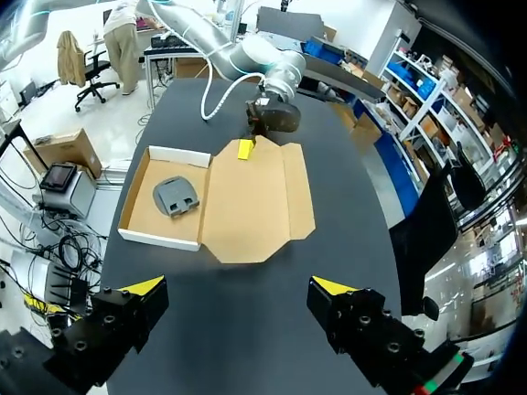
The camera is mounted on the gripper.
Q1. I need the width of the stand. Answer in meters. Number only.
A1. 0.078

